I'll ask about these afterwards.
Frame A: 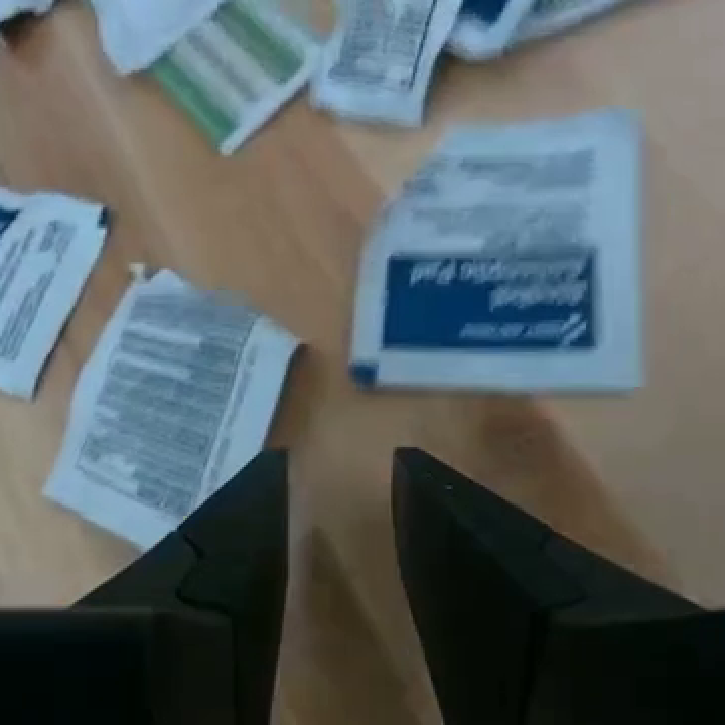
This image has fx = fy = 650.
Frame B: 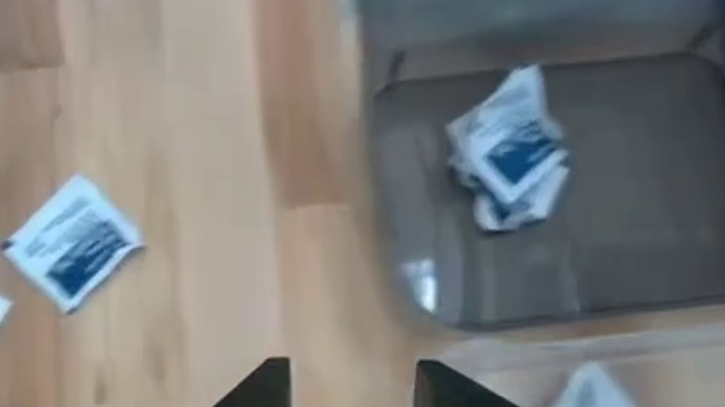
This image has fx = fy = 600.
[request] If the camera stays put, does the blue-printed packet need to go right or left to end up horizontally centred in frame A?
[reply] left
